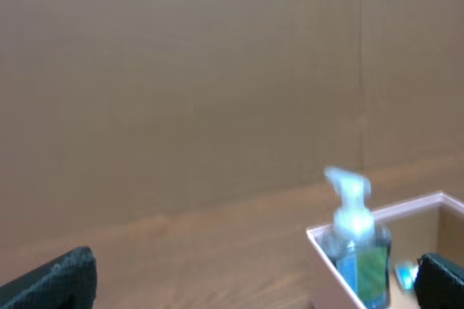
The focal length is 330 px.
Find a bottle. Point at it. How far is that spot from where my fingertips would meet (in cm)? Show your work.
Where the fingertips would meet: at (255, 264), depth: about 9.5 cm
Bottle: at (354, 244), depth: about 33.1 cm
Forward = object depth - fingertip depth = 33.1 - 9.5 = 23.6 cm
Right of the fingertips: about 9.8 cm
Down from the fingertips: about 6.2 cm
Total distance = sqrt(forward^2 + right^2 + down^2) = sqrt(23.6^2 + 9.8^2 + 6.2^2) = 26.3 cm
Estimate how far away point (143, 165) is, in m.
0.603
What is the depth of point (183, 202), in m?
0.645
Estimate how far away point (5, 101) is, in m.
0.516
